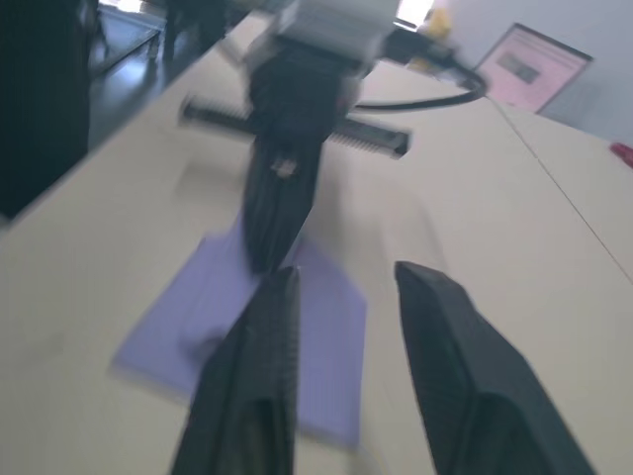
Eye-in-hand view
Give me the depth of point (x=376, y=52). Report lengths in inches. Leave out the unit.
6.1

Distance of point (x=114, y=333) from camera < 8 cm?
Nope.

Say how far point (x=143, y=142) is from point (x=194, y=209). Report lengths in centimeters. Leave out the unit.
6.6

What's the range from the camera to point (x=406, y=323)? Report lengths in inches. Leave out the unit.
3.6

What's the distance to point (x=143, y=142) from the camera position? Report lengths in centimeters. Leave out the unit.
22.8

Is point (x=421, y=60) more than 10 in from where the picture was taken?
Nope.

